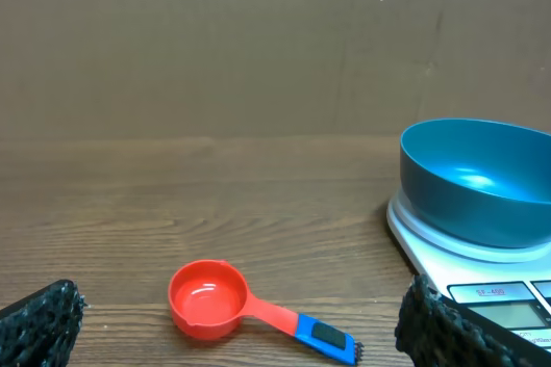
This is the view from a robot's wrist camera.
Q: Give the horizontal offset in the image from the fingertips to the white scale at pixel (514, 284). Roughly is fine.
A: 22 cm to the right.
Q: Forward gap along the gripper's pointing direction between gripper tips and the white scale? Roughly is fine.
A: Still 14 cm.
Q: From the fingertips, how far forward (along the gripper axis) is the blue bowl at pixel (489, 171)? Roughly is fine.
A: Around 27 cm to go.
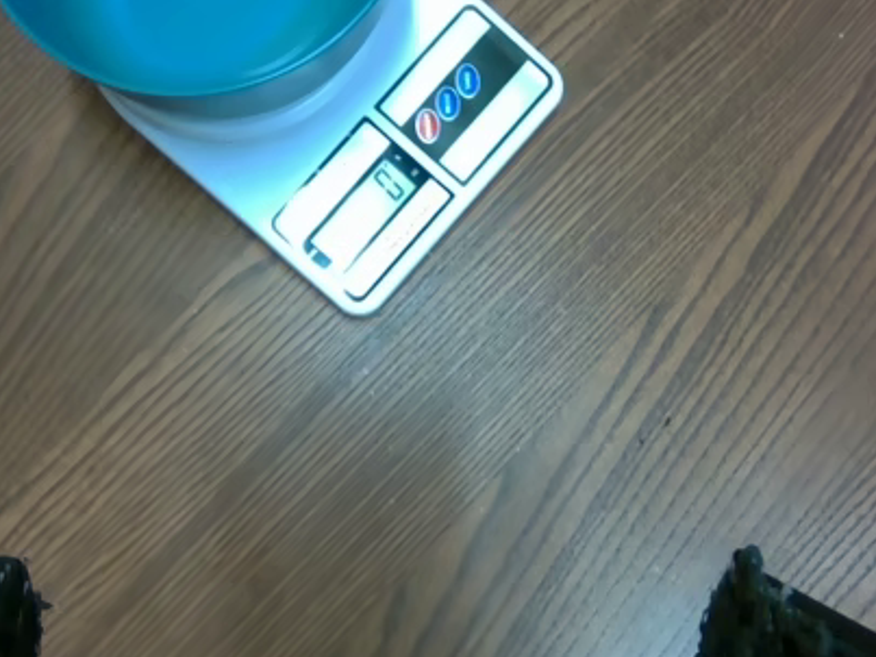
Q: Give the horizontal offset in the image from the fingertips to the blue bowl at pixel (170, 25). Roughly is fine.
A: 10 cm to the left.
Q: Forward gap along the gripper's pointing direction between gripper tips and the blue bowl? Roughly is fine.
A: Still 28 cm.
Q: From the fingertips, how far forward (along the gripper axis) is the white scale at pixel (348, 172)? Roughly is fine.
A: Around 26 cm to go.
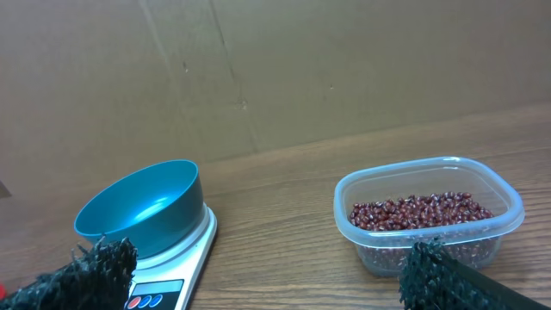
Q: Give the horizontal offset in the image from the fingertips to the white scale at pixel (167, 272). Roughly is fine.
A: 13 cm to the left.
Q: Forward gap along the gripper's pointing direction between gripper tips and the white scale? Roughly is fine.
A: Still 18 cm.
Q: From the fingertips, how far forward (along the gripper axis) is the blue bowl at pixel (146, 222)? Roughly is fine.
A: Around 18 cm to go.
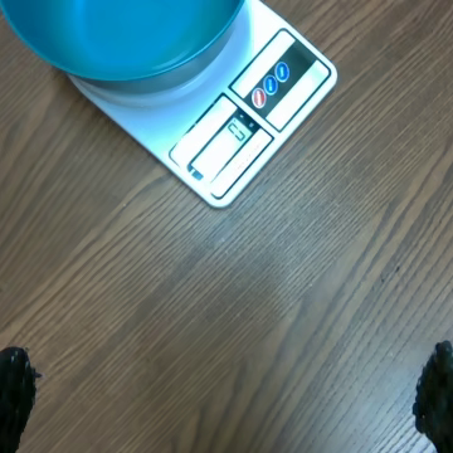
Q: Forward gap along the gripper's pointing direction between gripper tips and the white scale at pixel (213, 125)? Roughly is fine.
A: Still 26 cm.
